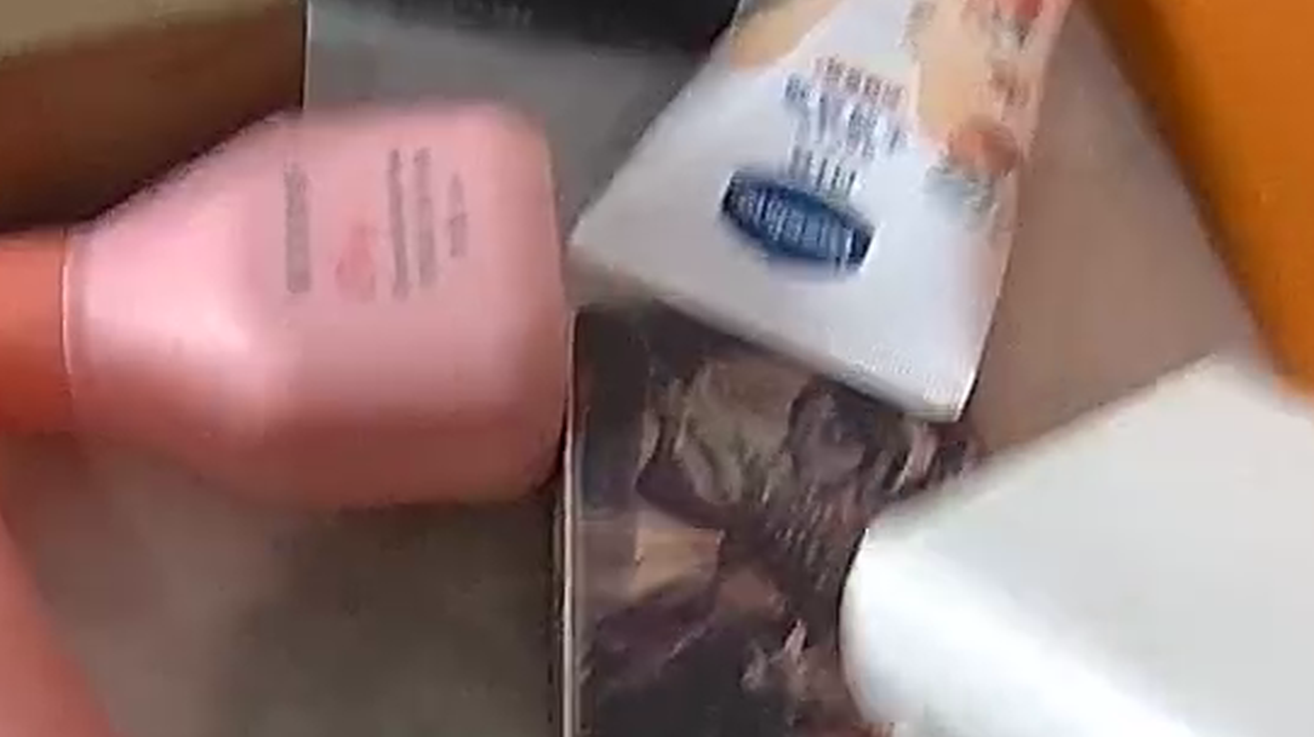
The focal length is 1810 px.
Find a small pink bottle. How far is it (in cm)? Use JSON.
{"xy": [316, 323], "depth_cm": 21.2}
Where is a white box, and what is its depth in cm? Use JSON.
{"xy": [1310, 687], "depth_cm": 15.0}
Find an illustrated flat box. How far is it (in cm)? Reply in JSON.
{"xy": [728, 590], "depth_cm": 22.2}
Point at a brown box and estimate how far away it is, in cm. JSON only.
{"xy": [49, 8], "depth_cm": 20.6}
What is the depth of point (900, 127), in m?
0.246
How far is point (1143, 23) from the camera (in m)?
0.281
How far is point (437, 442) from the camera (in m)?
0.219
